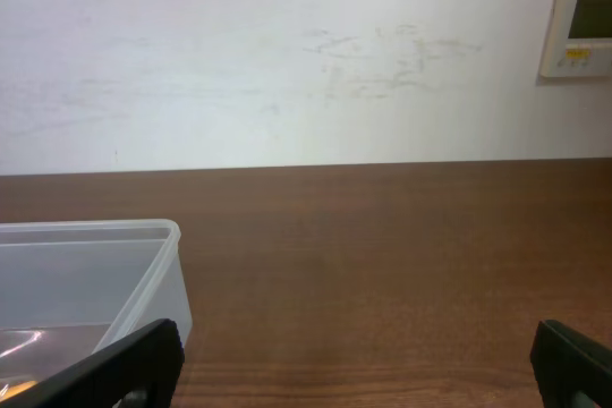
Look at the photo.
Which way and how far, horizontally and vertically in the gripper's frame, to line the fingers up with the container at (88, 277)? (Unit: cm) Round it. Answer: Move the gripper 22 cm left and 11 cm down.
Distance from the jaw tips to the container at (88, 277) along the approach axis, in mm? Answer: Looks like 170 mm.
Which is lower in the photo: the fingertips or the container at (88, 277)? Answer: In the photo, the fingertips appear lower than the container at (88, 277).
